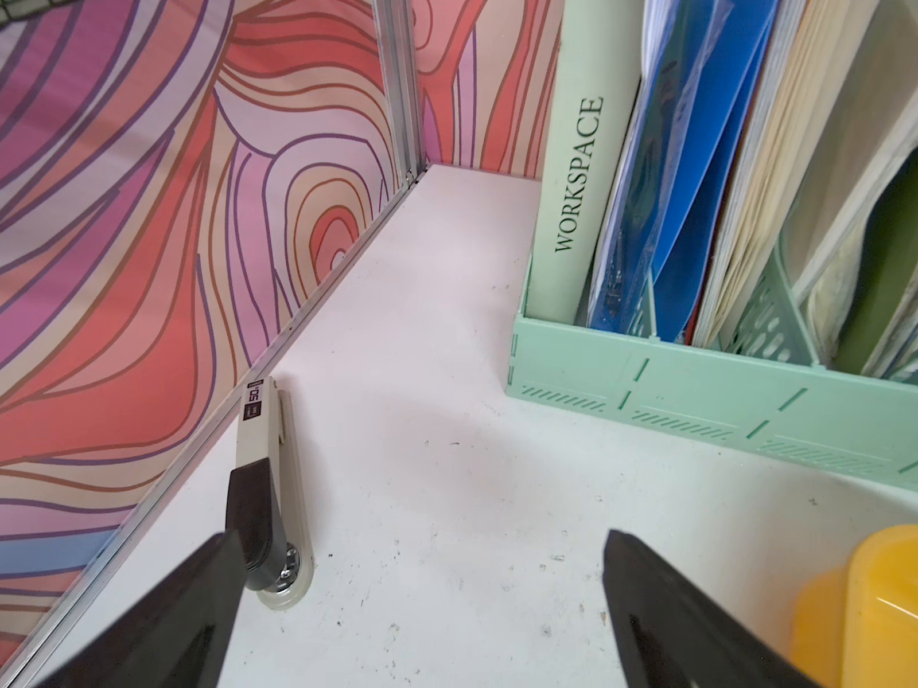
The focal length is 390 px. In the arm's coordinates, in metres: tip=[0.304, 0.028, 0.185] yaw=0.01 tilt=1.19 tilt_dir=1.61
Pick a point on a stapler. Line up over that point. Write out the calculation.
Stapler: at (263, 476)
Spot straight below the gripper: (444, 638)
Offset right in the image ~ -0.109 m
Offset up in the image ~ 0.074 m
Image right, in the arm's axes = (cos(yaw), sin(yaw)) = (cos(0.01), sin(0.01)) = (1.000, 0.010)
Image up, in the arm's axes = (-sin(yaw), cos(yaw)) = (-0.010, 1.000)
Move = offset right * image right + offset up * image up = -0.109 * (1.000, 0.010) + 0.074 * (-0.010, 1.000) = (-0.110, 0.073) m
Target = tip + move = (0.304, 0.028) + (-0.110, 0.073) = (0.194, 0.101) m
Length of the move = sqrt((-0.110)**2 + 0.073**2) = 0.132 m
Lined up before moving (within 0.02 m)? 0.132 >= 0.02, so no
